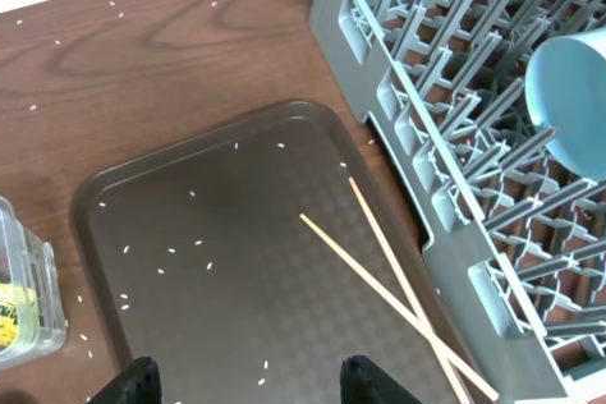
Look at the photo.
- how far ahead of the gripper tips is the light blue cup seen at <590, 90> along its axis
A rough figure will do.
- 26 centimeters.
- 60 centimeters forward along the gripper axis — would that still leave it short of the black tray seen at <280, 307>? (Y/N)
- N.
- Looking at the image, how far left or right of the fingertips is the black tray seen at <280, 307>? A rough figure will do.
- 3 centimeters to the right.
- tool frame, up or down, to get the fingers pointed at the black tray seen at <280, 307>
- Down.
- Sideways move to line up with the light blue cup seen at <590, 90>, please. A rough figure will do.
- 26 centimeters to the right.
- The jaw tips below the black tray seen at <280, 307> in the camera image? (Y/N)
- Y.
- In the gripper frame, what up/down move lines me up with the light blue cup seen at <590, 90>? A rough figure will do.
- 3 centimeters up.
